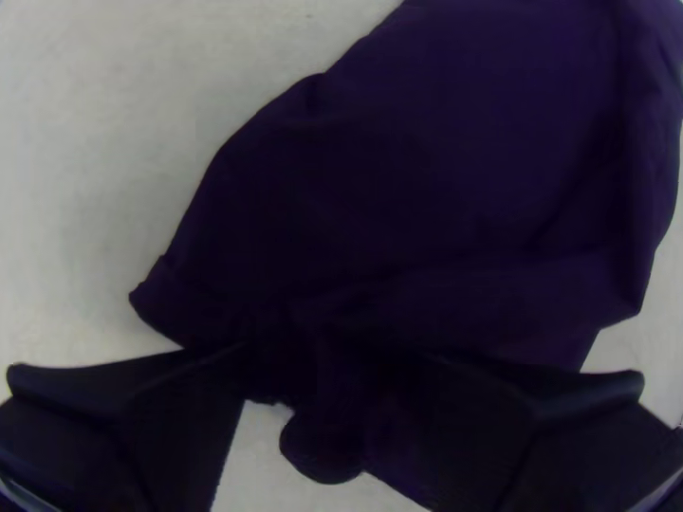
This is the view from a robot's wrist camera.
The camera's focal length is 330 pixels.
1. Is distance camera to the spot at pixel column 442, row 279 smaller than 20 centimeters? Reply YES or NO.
YES
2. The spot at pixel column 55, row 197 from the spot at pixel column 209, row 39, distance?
8.9 centimeters
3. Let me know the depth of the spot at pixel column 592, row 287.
11.6 centimeters
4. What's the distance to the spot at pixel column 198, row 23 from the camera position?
9.9 centimeters
